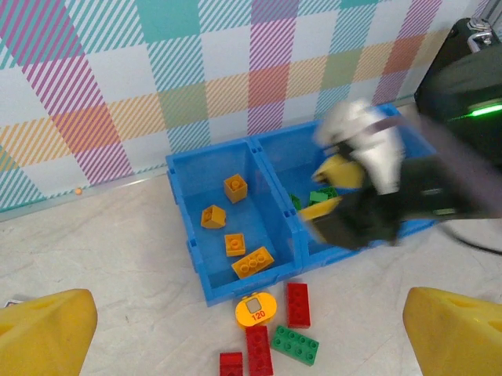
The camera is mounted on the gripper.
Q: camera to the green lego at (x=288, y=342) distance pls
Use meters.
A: Roughly 0.436 m
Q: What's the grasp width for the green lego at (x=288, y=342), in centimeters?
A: Roughly 3.2 cm
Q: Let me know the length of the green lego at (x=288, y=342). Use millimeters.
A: Roughly 62 mm
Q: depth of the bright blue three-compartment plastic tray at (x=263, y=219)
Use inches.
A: Roughly 22.1 in
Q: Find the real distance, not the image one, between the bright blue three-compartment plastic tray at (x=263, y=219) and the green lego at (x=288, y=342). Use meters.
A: Roughly 0.207 m
